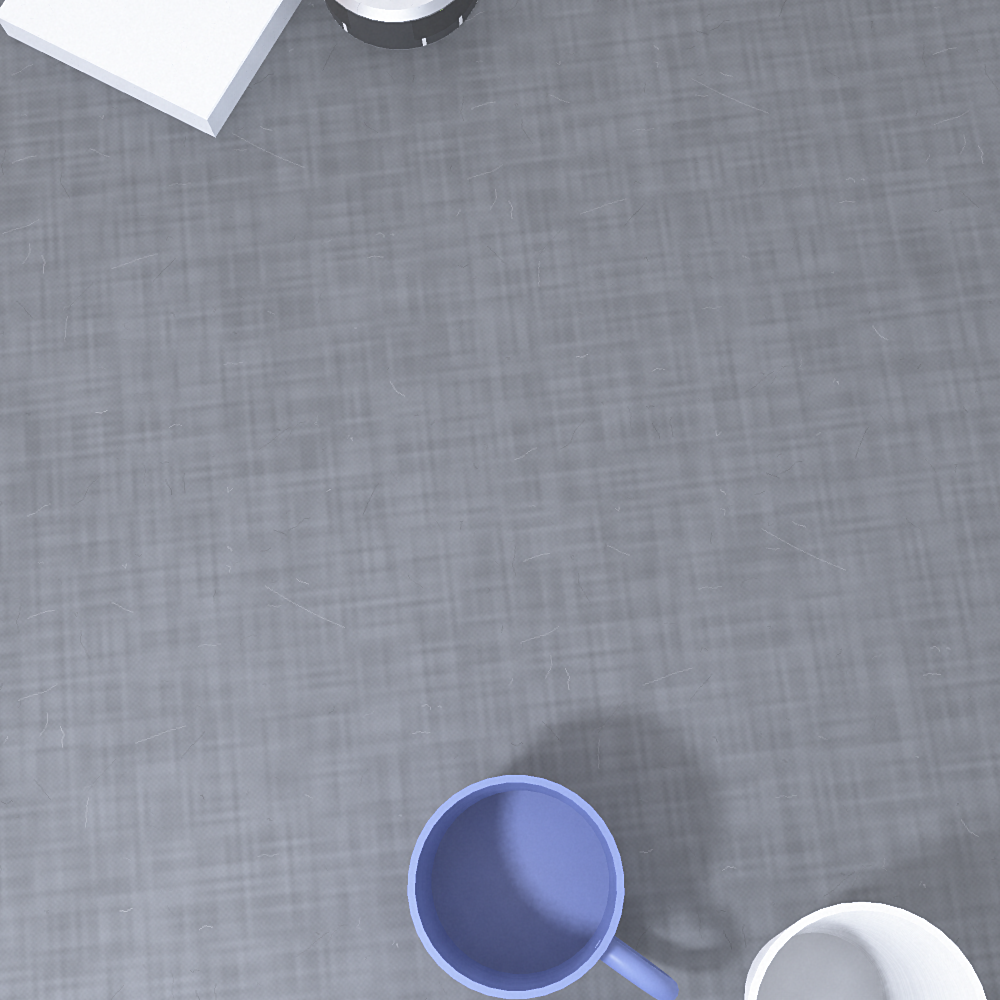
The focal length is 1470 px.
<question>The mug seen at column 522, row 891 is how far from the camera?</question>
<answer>Estimated at 66.4 cm.</answer>
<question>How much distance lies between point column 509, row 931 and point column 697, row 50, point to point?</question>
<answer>Just about 44.9 cm.</answer>
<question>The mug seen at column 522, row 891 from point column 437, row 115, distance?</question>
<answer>About 38.9 cm, straight-line.</answer>
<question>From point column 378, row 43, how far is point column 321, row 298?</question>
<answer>approx 13.9 cm</answer>
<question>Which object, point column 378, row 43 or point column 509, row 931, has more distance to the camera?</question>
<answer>That's point column 378, row 43.</answer>
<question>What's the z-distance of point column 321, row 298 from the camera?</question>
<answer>About 73.7 cm.</answer>
